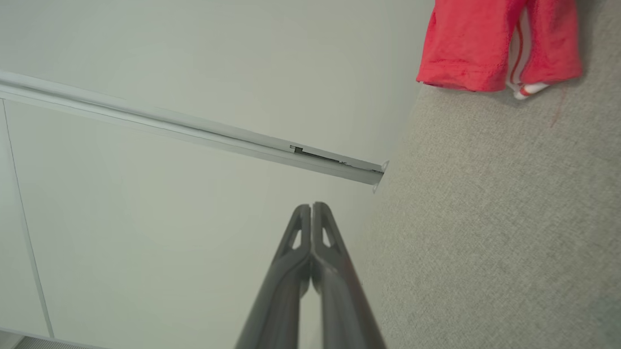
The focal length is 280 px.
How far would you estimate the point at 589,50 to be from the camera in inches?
6.16

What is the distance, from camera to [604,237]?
0.411 feet

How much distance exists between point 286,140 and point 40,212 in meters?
0.802

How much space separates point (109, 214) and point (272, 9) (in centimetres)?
74.5

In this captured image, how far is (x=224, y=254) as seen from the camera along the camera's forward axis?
2.928 feet

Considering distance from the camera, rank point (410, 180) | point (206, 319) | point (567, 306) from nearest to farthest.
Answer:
point (567, 306), point (410, 180), point (206, 319)

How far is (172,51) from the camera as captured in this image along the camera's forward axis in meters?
0.649

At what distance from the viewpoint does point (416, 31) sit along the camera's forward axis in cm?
63.7

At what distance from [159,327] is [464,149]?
3.993 feet

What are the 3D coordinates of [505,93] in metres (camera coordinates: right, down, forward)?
(0.148, -0.062, 0.213)

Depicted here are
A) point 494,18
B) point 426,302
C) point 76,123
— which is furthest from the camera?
point 76,123

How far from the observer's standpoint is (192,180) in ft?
2.598

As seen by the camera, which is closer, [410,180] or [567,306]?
[567,306]

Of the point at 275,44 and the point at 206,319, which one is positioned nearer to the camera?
the point at 275,44

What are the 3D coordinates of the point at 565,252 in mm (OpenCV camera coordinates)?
(132, 40, 140)

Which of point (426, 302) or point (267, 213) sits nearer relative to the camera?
point (426, 302)

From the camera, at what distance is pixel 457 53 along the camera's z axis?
9.07 inches

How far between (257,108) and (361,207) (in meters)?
0.407

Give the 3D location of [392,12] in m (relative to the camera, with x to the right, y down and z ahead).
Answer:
(0.180, -0.354, 0.620)

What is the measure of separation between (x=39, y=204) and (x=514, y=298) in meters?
1.149

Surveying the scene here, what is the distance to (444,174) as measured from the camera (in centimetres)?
26.0

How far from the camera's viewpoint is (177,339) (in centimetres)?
105.0

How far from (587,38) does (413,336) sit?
0.804 feet
